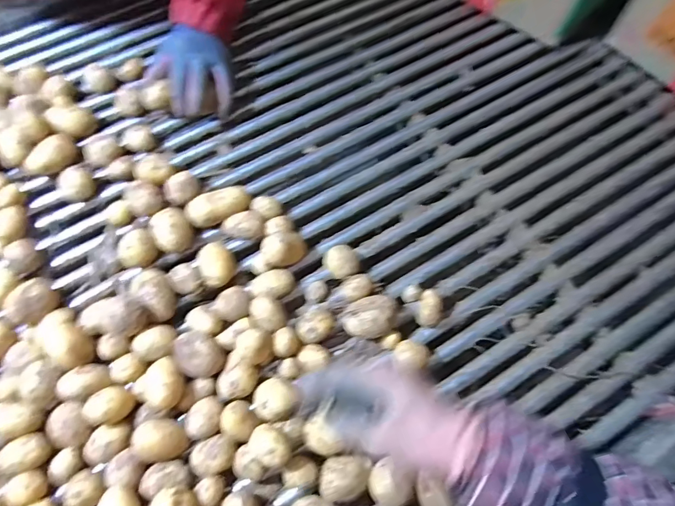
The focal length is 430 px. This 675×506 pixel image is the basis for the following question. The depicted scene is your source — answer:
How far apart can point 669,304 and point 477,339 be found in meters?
0.25

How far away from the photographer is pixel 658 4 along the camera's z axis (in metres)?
0.58

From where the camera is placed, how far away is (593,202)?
0.56m

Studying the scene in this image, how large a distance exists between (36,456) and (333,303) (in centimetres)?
33.8

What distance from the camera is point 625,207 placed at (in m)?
0.57

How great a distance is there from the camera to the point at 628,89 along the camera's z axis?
658mm

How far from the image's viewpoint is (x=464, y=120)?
619mm

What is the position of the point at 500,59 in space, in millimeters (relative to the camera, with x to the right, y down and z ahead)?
(253, -301, 665)

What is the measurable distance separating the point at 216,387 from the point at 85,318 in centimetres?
16.2

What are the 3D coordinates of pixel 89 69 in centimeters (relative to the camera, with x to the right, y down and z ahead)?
(-35.4, -26.2, 59.6)

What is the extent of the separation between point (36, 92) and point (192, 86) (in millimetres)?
229

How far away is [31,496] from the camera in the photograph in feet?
1.35

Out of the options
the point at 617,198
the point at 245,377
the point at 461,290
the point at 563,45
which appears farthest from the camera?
the point at 563,45

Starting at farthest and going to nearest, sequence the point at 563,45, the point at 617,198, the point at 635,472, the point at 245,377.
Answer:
the point at 563,45
the point at 617,198
the point at 245,377
the point at 635,472

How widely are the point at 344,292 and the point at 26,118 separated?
0.45 meters

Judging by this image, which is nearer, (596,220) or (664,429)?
(664,429)

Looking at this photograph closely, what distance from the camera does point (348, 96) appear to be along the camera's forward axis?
652mm

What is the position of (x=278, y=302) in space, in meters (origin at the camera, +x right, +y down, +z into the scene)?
(-0.068, 0.056, 0.484)

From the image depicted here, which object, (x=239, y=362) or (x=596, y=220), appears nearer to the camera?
(x=239, y=362)

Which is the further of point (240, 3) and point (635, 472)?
point (240, 3)

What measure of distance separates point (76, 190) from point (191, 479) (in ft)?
1.22

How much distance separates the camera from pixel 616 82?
26.15 inches

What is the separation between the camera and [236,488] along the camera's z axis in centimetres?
43.4
